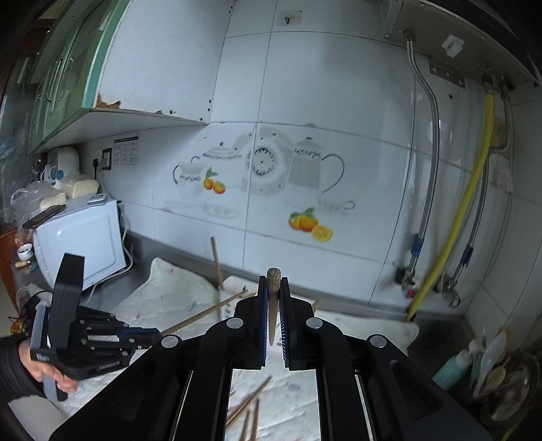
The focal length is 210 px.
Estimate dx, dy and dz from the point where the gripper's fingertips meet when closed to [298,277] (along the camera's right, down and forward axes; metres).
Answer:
(0.066, 0.075, 0.358)

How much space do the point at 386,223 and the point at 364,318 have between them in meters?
0.225

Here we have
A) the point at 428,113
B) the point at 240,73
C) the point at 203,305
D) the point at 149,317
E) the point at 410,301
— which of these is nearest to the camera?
the point at 428,113

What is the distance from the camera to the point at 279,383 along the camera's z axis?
337 mm

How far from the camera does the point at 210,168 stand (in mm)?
473

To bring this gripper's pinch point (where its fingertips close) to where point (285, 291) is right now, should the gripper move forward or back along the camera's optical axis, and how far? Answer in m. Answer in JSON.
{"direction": "back", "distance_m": 0.023}

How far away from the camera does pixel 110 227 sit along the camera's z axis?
1.700 ft

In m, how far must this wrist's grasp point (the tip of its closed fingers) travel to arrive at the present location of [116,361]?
0.186

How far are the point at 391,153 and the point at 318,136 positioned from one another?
153 millimetres

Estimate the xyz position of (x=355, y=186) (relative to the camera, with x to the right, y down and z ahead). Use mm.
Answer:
(171, -89, 386)

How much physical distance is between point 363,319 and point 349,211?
0.826ft

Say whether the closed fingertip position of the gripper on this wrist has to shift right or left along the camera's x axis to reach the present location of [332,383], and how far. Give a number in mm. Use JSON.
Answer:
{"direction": "right", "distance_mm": 18}

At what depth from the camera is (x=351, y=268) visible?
0.439 metres

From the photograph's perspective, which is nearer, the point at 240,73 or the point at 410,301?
the point at 240,73

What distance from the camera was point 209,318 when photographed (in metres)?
0.487

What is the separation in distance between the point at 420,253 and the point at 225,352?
465 millimetres

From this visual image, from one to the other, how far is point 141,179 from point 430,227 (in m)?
0.796

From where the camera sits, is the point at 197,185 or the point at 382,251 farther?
the point at 197,185

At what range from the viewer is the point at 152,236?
615 millimetres

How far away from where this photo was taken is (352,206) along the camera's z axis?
0.400m

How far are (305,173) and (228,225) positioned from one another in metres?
0.224

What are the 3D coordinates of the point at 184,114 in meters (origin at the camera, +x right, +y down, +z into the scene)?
(-0.175, -0.237, 0.351)

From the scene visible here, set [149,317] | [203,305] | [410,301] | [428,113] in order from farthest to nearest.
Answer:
[203,305] > [149,317] > [410,301] > [428,113]

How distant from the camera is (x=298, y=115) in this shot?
0.378 meters

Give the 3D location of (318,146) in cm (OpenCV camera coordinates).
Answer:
(9.7, -16.9, 38.6)

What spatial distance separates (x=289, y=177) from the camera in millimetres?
424

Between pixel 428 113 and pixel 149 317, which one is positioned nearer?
pixel 428 113
